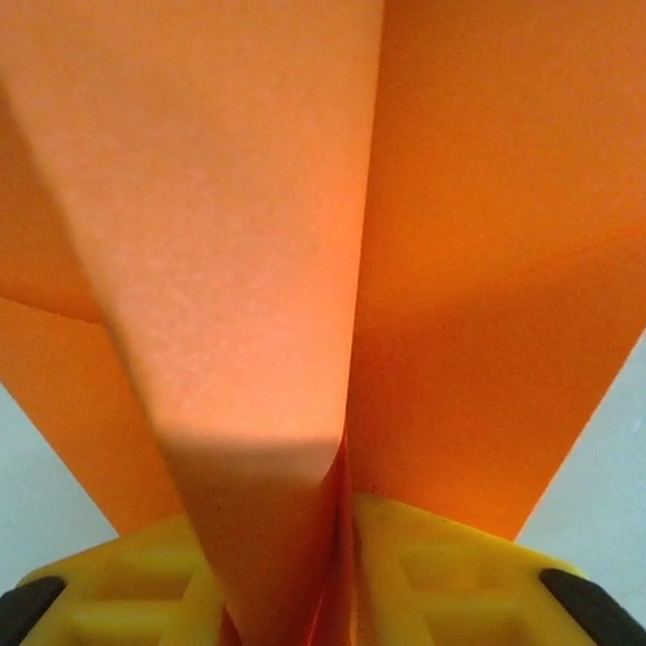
1. Looking at this frame, how far are the fingertips from the paper plane @ 237,269?
5.9 cm.
